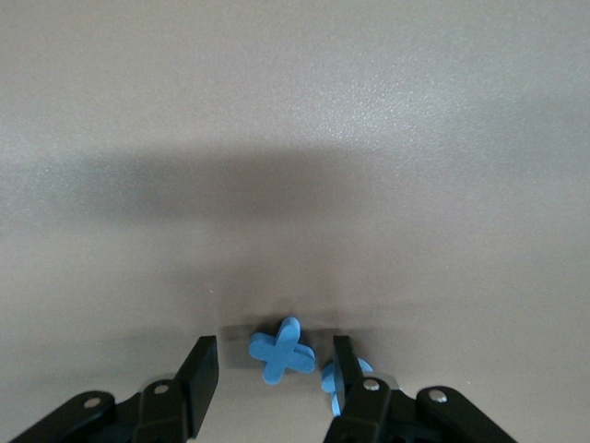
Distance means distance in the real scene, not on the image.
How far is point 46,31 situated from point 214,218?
0.10 metres

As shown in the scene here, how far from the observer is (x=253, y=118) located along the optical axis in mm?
143

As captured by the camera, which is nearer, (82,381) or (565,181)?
(565,181)

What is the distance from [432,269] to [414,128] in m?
0.06

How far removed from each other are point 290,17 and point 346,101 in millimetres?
38

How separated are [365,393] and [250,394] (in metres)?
0.08

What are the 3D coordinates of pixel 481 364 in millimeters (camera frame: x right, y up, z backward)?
(84, -64, -161)

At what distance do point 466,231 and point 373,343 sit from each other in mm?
64

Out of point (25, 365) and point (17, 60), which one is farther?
point (25, 365)

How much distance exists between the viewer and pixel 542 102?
5.47 inches

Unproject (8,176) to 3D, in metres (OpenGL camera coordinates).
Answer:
(-0.122, 0.020, -0.150)

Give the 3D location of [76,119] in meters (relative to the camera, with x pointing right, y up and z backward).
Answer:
(-0.090, 0.042, -0.144)

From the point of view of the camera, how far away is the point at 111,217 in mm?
152

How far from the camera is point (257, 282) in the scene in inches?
6.14

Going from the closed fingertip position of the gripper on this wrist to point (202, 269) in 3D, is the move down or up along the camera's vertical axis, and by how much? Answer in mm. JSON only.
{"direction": "up", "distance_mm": 39}

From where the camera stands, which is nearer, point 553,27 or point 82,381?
point 553,27

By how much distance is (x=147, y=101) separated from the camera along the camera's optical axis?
5.61 inches

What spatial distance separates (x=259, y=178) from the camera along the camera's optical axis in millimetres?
147

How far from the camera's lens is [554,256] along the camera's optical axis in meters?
0.15

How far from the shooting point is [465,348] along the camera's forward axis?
6.28 inches

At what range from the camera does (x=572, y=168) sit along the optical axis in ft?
0.47

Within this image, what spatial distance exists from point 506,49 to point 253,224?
0.12m

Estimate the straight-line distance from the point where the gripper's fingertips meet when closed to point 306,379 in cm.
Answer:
2.0

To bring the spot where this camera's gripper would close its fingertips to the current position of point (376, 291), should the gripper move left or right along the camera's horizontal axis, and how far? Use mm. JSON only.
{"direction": "right", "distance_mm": 45}

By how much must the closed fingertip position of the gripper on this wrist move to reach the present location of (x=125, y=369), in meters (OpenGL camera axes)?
(-0.069, -0.009, -0.002)
